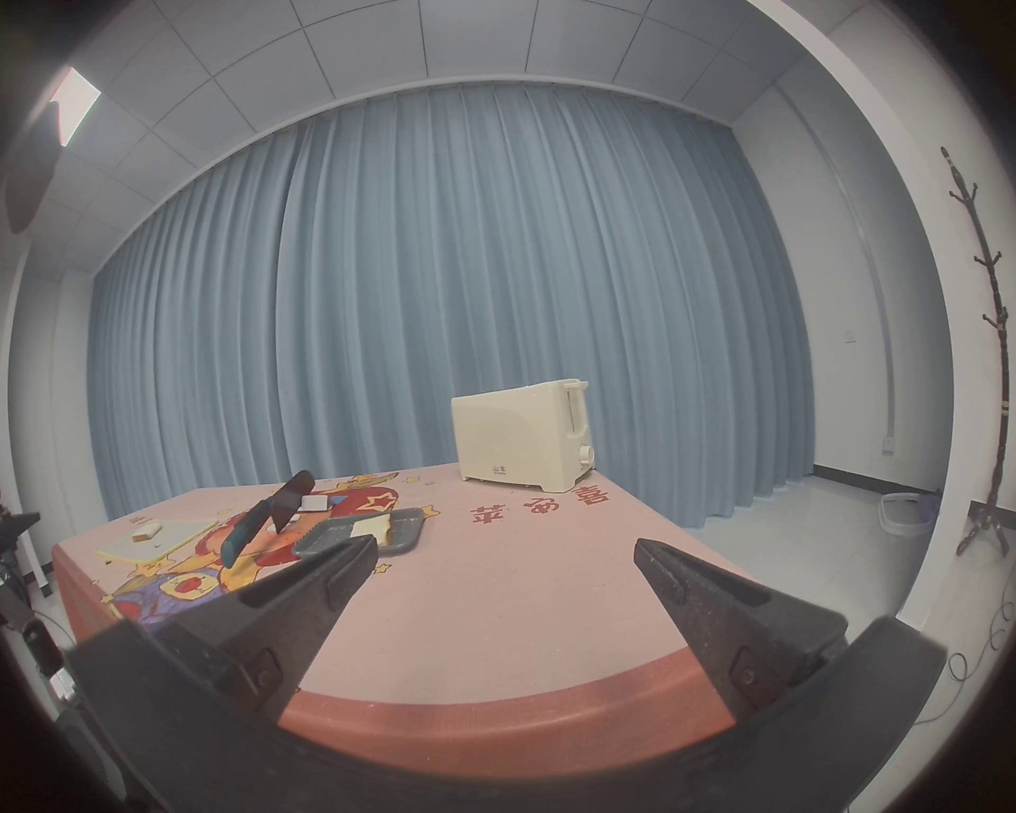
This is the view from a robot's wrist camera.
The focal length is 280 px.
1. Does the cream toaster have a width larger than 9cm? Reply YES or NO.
YES
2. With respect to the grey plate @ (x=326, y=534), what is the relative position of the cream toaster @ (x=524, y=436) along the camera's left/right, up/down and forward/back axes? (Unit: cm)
right by 27.1cm; up by 13.0cm; forward by 9.6cm
